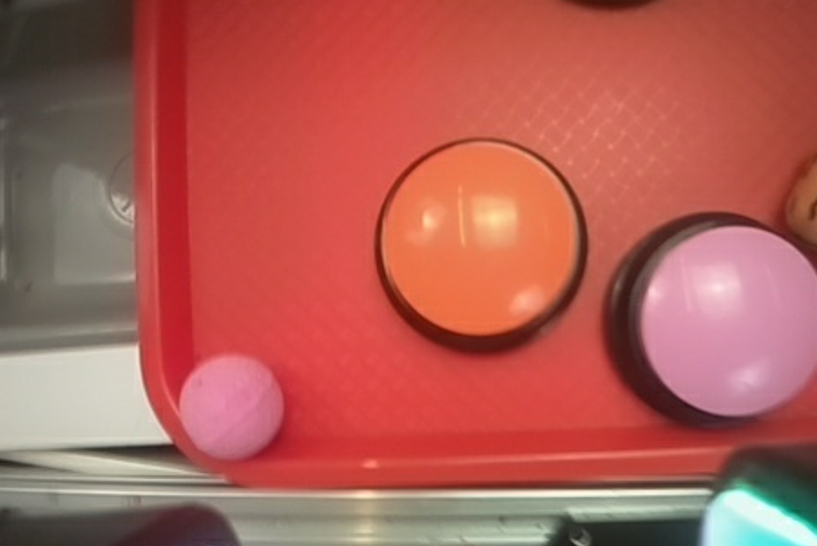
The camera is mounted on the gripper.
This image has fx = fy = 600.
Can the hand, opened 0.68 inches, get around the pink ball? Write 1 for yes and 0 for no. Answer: 0
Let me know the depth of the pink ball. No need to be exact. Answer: About 9 inches from the camera.
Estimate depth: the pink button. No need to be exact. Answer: Looks like 9 inches.
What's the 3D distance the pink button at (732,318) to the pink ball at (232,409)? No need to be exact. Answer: Best guess: 8 inches.
